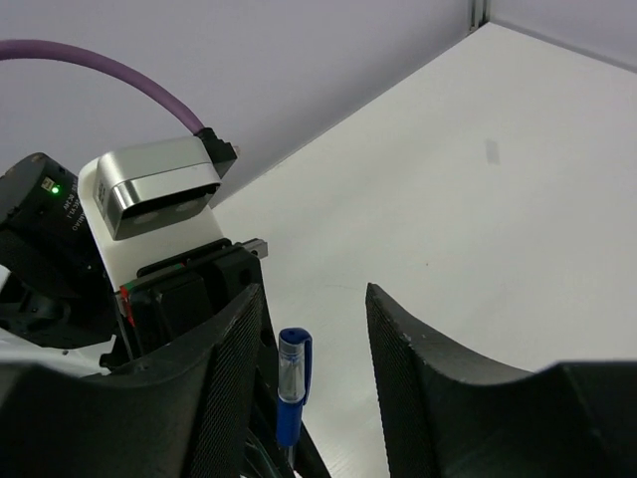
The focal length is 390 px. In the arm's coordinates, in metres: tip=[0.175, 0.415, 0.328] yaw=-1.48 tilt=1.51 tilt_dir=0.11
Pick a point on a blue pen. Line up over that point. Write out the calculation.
Blue pen: at (295, 341)
Spot straight below the gripper: (399, 438)
Offset right in the picture ≈ -0.006 m
Offset up in the picture ≈ -0.019 m, ignoring height (the point only appears above the landing spot because of the viewpoint)
Picture right, in the arm's axes = (cos(yaw), sin(yaw)) = (cos(-1.48), sin(-1.48)) = (0.091, -0.996)
Picture up, in the arm's axes = (-sin(yaw), cos(yaw)) = (0.996, 0.091)
Move = offset right · picture right + offset up · picture up = -0.006 · (0.091, -0.996) + (-0.019) · (0.996, 0.091) = (-0.019, 0.004) m
Target = tip + move = (0.175, 0.415) + (-0.019, 0.004) = (0.156, 0.419) m
Distance to move = √((-0.019)² + 0.004²) = 0.019 m
Lined up already (within 0.02 m)? 0.019 < 0.02, so yes
